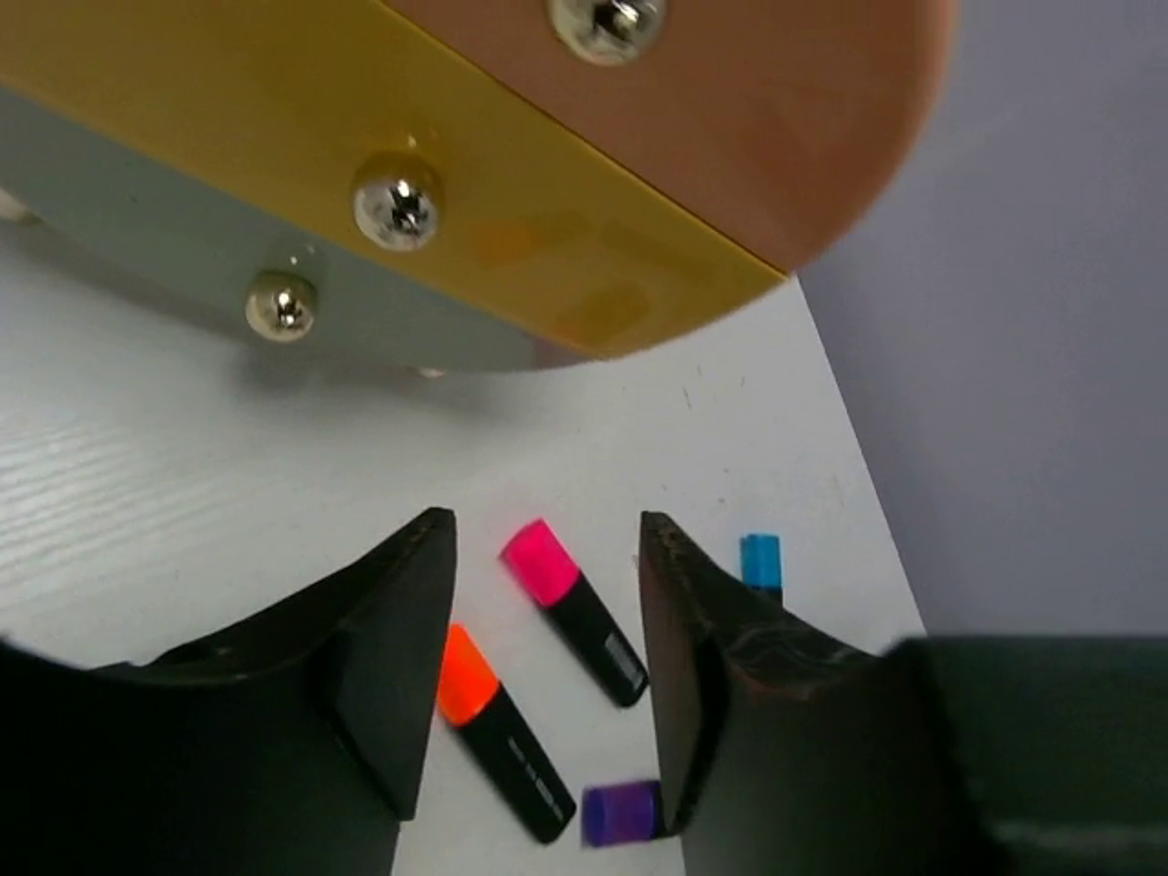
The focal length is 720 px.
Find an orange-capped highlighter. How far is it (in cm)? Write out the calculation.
Location: (477, 703)
Opposite edges: (472, 753), (523, 720)
Apparent size = √((523 - 472)² + (753 - 720)²) = 61 px
Actual size ≈ 2.5 cm
Depth = focal length · actual size / apparent size = 720 · 2.5 / 61 = 29.5 cm
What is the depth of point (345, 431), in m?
0.297
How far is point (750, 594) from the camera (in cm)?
9.7
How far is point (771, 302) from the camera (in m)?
0.537
